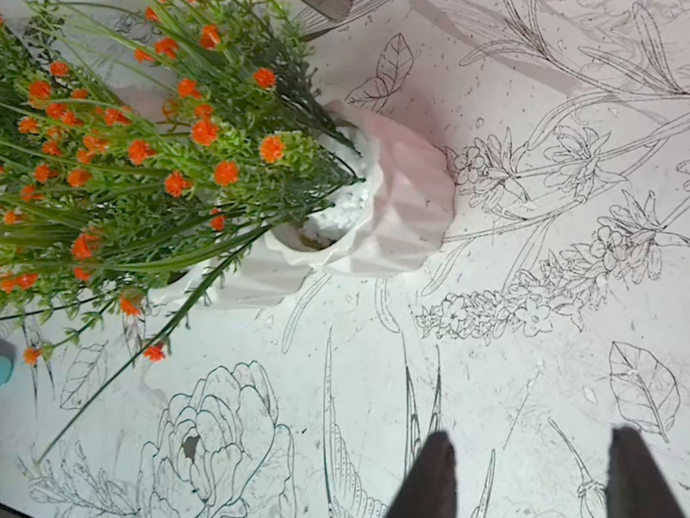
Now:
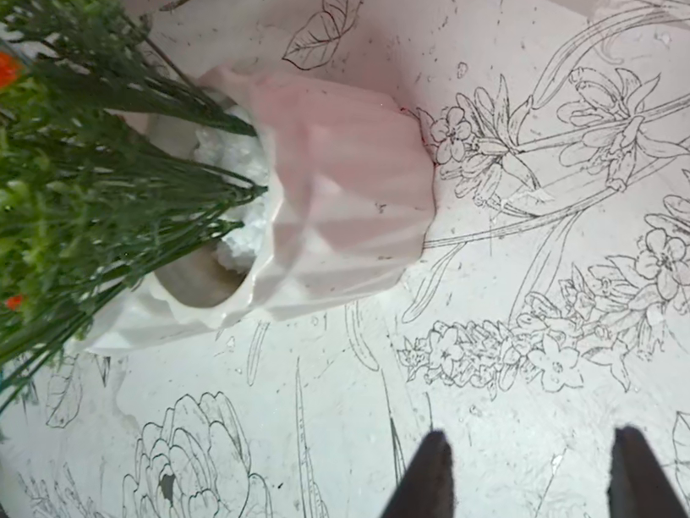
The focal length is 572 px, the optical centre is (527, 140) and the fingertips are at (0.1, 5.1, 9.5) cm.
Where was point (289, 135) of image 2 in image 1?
[384, 143]
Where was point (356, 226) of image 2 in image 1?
[414, 210]
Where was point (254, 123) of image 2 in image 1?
[358, 136]
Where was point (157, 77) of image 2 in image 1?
[308, 99]
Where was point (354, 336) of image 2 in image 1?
[381, 308]
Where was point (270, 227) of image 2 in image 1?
[370, 198]
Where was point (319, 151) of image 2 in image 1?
[398, 157]
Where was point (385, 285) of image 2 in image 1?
[414, 266]
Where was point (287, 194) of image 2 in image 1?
[384, 178]
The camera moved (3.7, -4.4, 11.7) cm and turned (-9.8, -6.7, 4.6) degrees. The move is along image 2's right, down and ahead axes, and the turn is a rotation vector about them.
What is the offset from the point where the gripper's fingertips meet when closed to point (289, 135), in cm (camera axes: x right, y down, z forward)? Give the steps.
In image 1: (384, 143)
Lens distortion: small
Corrected for the turn = (384, 143) rotated by (9.8, 6.7, -4.6) degrees = (449, 54)
Disparity in x = 449 - 289 = 160 px
Pixels from centre = 449 - 527 = -78 px
Depth = (focal length · move right - pixels from centre · move ahead) / disparity = (572 · 3.7 - (-78) · 11.7) / 160 = (2116.4 - (-912.6)) / 160 = 3029 / 160 = 18.9 cm
Right of the camera = (x - centre x) · depth / focal length = (289 - 527) · 18.9 / 572 = -7.9 cm
Down from the camera = (y - centre y) · depth / focal length = (135 - 140) · 18.9 / 572 = -0.2 cm
Offset = (right, down, depth) - fingertips = (-7.9, -0.2, 18.9) - (0.1, 5.1, 9.5) = (-8.0, -5.3, 9.4) cm
Is that point where the fingertips would close? no
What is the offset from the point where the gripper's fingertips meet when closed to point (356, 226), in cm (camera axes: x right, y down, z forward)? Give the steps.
In image 1: (414, 210)
Lens distortion: small
Corrected for the turn = (414, 210) rotated by (9.8, 6.7, -4.6) degrees = (485, 117)
Disparity in x = 485 - 356 = 129 px
Pixels from centre = 485 - 527 = -42 px
Depth = (focal length · move right - pixels from centre · move ahead) / disparity = (572 · 3.7 - (-42) · 11.7) / 129 = (2116.4 - (-491.4)) / 129 = 2607.8 / 129 = 20.2 cm
Right of the camera ≈ -6.0 cm
Down from the camera ≈ 2.8 cm
Offset = (right, down, depth) - fingertips = (-6.0, 2.8, 20.2) - (0.1, 5.1, 9.5) = (-6.1, -2.3, 10.7) cm
Is that point where the fingertips would close? no
